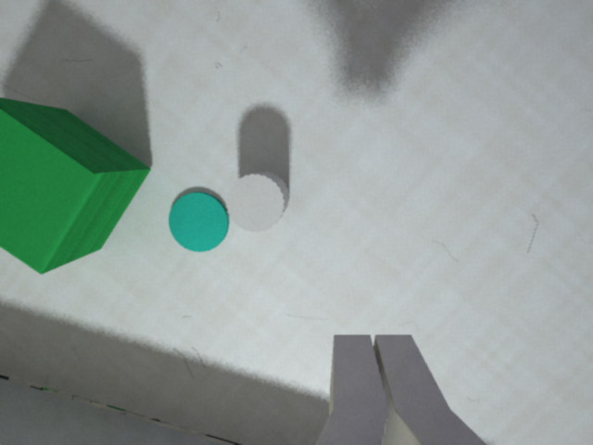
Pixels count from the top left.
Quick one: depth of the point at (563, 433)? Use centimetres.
16.2 cm
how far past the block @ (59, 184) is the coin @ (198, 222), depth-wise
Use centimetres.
3.6 cm
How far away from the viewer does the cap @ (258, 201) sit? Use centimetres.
13.3 cm
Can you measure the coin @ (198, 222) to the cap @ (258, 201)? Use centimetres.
3.4 cm
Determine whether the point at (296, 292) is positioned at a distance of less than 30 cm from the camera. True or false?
true
